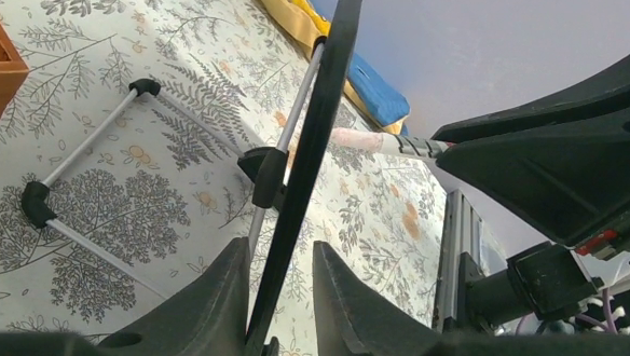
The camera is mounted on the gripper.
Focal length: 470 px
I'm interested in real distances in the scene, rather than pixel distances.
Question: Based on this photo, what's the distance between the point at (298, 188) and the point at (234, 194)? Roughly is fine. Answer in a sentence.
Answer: It's about 11 inches.

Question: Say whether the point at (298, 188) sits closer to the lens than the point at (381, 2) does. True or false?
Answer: True.

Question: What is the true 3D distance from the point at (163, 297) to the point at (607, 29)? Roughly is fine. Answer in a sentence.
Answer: It comes to 31 inches.

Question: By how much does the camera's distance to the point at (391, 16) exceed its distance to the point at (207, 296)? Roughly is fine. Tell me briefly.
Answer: About 28 inches.

